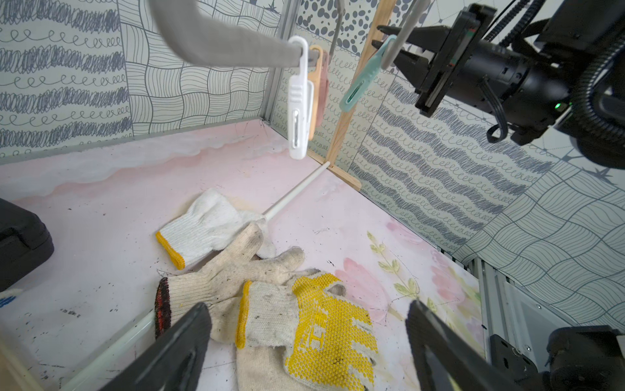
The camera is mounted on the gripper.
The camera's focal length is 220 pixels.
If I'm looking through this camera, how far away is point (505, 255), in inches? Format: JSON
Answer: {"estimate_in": 20.7}
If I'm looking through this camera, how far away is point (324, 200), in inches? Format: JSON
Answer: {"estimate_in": 19.9}
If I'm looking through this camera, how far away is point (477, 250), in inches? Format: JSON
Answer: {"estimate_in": 21.9}
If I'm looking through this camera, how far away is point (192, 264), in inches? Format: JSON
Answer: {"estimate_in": 11.3}
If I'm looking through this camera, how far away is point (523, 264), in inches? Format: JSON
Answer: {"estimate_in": 20.2}
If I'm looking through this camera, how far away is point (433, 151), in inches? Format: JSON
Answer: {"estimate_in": 20.9}
